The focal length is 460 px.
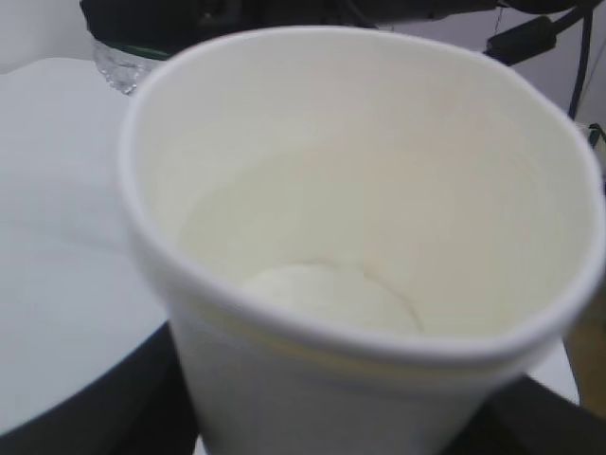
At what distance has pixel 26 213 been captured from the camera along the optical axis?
0.339 meters

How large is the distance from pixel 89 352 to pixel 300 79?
0.210 metres

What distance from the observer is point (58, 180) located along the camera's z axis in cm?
38.0

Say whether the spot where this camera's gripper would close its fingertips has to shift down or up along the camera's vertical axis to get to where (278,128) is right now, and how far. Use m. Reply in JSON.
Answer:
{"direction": "up", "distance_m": 0.050}

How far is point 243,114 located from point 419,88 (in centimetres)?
3.7

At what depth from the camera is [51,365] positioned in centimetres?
23.3

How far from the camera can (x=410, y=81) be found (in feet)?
0.322

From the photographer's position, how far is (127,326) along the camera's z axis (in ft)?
0.859

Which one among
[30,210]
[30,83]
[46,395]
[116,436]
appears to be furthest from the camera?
[30,83]

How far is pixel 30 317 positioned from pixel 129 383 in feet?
0.705

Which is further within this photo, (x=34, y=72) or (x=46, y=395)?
(x=34, y=72)

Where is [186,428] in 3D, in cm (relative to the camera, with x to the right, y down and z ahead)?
(-2.3, 4.2, 9.1)

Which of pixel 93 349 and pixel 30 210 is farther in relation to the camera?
pixel 30 210

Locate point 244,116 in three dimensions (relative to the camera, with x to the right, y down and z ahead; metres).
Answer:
(-0.012, -0.019, 0.095)

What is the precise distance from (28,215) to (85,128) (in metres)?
0.153

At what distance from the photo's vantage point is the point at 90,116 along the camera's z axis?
1.598ft

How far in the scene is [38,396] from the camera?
0.217 metres

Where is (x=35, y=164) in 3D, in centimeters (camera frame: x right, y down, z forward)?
(-22.6, -4.0, 39.7)

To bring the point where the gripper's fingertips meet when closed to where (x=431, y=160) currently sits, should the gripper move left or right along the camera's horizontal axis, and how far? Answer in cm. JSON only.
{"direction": "right", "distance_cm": 2.6}

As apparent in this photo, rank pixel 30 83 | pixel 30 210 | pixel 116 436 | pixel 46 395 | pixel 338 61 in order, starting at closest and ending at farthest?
1. pixel 116 436
2. pixel 338 61
3. pixel 46 395
4. pixel 30 210
5. pixel 30 83

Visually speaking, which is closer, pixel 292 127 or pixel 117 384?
pixel 117 384

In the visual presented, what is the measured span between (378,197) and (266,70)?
0.138 ft

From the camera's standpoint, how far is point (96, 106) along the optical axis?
0.509 meters

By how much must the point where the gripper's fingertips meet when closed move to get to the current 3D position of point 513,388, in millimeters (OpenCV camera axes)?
(33, -2, -42)

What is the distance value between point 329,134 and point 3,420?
0.201 m

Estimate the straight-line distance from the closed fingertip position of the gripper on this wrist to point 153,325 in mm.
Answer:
171

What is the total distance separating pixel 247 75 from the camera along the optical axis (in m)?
0.090
